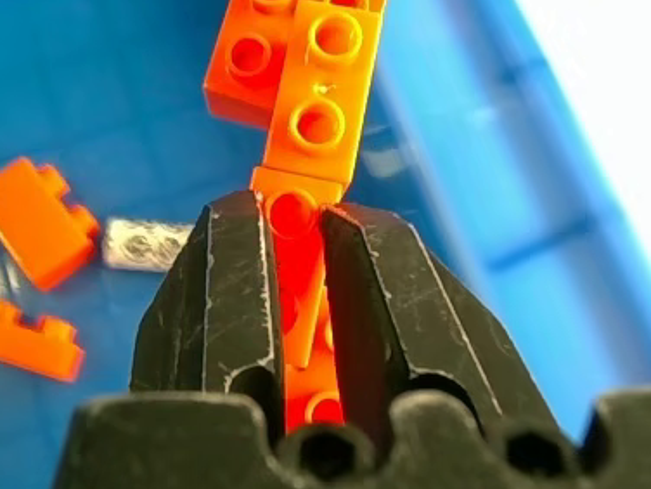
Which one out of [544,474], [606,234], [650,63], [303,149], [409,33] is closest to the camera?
[544,474]

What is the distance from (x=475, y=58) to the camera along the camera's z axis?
0.170 meters

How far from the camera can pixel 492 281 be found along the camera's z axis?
19.1cm

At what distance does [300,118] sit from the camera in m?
0.122

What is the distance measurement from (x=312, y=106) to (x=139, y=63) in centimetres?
10.6

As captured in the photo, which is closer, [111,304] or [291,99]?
[291,99]

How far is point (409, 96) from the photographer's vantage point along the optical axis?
0.655 ft

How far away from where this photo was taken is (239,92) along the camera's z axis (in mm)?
129

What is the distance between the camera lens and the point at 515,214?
6.87 inches

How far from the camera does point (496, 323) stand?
0.076m

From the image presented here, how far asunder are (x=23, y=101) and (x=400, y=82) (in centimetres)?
11.3

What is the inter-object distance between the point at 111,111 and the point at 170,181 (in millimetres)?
29

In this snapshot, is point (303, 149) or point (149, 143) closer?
point (303, 149)

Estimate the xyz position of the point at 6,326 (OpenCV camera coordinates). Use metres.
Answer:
(-0.079, 0.021, 0.162)

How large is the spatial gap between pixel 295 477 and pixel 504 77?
13.1 centimetres

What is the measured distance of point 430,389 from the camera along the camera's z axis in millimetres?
69

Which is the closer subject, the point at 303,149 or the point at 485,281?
the point at 303,149

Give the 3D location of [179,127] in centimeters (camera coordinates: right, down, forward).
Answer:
(-4.4, -3.5, 20.1)

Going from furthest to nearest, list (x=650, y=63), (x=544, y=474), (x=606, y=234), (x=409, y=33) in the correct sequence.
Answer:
(x=650, y=63) → (x=409, y=33) → (x=606, y=234) → (x=544, y=474)

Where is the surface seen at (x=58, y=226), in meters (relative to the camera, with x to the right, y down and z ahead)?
(-0.070, -0.005, 0.172)

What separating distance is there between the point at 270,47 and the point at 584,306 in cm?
9.3

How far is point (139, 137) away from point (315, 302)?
10.1 centimetres

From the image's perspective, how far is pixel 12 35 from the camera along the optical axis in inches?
7.83
